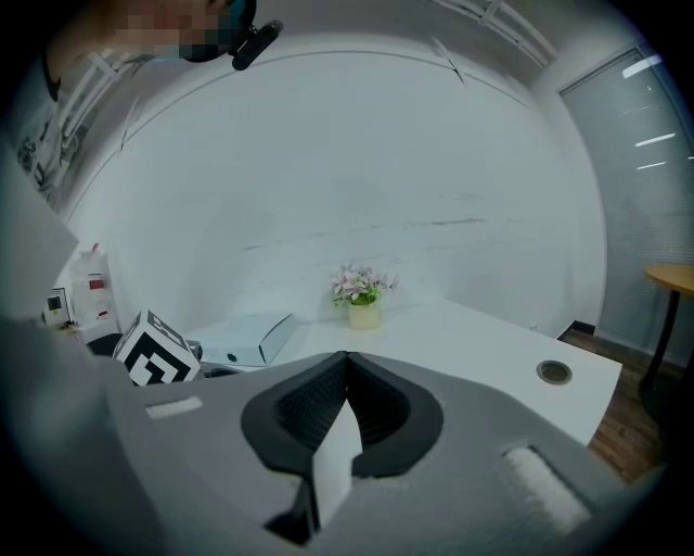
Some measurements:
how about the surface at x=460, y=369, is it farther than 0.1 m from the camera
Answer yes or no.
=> Yes.
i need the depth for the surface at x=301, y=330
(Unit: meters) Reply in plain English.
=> The surface at x=301, y=330 is at a depth of 0.53 m.
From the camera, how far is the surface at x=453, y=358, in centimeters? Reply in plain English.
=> From the viewpoint of this photo, the surface at x=453, y=358 is 27 cm away.
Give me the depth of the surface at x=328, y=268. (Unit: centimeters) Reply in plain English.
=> Relative to the camera, the surface at x=328, y=268 sits at a depth of 57 cm.
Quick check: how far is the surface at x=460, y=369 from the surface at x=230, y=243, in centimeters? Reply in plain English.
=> distance from the surface at x=460, y=369 to the surface at x=230, y=243 is roughly 76 cm
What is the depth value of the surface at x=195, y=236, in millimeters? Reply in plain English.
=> The surface at x=195, y=236 is at a depth of 517 mm.
